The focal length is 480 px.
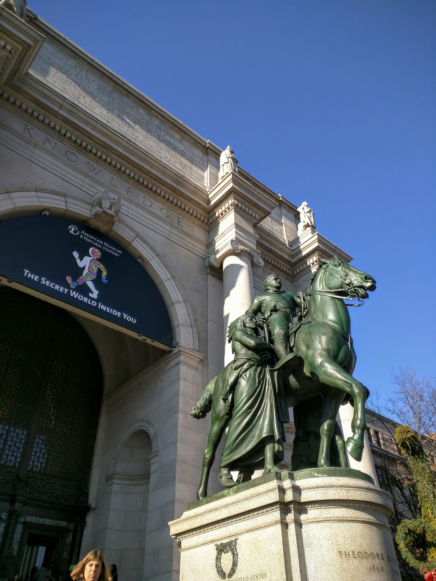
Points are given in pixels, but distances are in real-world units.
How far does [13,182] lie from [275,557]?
33.8ft

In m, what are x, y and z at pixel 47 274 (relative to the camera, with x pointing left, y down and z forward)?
(3.88, -0.36, 10.88)

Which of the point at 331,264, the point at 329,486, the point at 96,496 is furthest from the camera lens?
the point at 96,496

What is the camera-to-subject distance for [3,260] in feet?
33.6

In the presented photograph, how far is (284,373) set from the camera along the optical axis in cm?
586

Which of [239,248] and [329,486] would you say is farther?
[239,248]

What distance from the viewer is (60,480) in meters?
12.4

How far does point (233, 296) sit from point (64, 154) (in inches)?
238

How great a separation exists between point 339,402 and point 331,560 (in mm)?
1863

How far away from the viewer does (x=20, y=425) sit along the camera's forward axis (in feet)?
40.6

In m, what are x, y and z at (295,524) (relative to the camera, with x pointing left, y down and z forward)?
(-0.70, 2.11, 4.30)

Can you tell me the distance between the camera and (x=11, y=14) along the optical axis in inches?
419

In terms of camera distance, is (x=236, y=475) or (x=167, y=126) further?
(x=167, y=126)

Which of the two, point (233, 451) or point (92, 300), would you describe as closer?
point (233, 451)

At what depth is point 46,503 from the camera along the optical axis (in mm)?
11750

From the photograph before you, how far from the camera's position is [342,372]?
5.28m

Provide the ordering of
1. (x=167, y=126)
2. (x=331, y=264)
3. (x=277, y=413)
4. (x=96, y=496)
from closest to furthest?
(x=277, y=413) < (x=331, y=264) < (x=96, y=496) < (x=167, y=126)

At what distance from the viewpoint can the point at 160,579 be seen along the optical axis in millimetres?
9766

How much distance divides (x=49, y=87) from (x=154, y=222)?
15.1ft

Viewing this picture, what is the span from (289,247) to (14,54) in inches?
444

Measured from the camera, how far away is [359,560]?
4098 millimetres

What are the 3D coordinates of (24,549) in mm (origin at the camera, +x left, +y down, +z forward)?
(4497, 6034, 11094)

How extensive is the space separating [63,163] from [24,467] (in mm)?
7899
